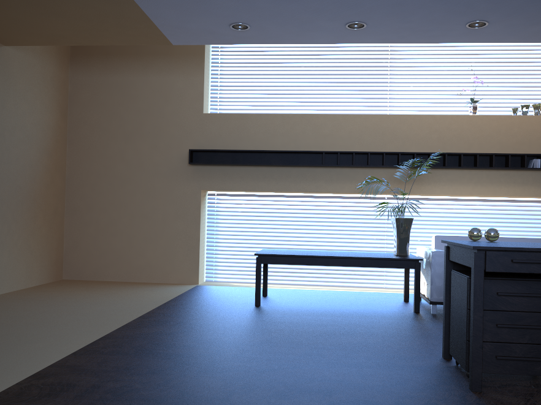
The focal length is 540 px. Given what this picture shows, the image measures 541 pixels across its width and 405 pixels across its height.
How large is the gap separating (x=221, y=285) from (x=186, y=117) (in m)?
2.53

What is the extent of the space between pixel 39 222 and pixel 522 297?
247 inches

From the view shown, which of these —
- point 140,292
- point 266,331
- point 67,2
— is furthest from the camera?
point 140,292

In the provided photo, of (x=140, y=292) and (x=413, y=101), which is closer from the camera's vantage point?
(x=140, y=292)

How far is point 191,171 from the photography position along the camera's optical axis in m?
8.06

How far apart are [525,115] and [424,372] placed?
524cm

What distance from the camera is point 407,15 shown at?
5.29 meters

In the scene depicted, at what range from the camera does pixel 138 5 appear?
5.23 metres

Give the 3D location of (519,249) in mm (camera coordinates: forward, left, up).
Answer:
(3268, -1496, -281)

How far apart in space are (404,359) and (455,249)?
2.98 ft

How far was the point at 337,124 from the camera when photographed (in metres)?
7.87

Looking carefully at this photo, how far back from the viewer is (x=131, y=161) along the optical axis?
8.15 m

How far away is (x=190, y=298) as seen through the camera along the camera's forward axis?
21.8 ft

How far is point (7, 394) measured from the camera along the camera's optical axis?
120 inches

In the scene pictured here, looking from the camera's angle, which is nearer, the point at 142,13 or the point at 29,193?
the point at 142,13

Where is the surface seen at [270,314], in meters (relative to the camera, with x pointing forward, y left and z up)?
(5.72, 0.00, -1.18)

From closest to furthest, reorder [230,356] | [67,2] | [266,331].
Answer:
[230,356]
[266,331]
[67,2]

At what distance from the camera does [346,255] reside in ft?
20.5

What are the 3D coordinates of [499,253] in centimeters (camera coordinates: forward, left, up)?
(329, -139, -31)

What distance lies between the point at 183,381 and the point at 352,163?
5039 mm

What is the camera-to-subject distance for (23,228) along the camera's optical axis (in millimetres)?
7097

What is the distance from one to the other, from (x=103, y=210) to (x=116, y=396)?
5.46 m

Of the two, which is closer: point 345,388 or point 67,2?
point 345,388
